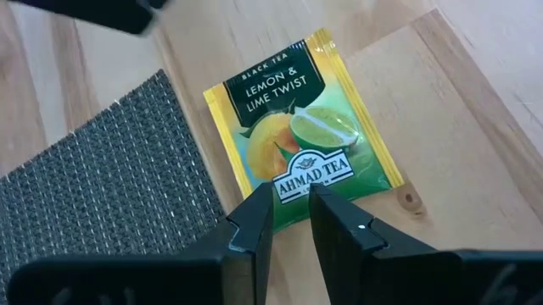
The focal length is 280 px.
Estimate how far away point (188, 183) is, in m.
0.138
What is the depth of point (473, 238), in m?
0.102
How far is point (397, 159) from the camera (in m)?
0.113
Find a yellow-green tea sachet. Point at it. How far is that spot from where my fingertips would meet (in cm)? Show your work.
Where the fingertips would meet: at (297, 199), depth: about 10.9 cm
Yellow-green tea sachet: at (302, 140), depth: about 12.0 cm
Forward = object depth - fingertip depth = 12.0 - 10.9 = 1.1 cm
Right of the fingertips: about 0.3 cm
Down from the fingertips: about -2.4 cm
Distance = sqrt(forward^2 + right^2 + down^2) = sqrt(1.1^2 + 0.3^2 + (-2.4)^2) = 2.7 cm
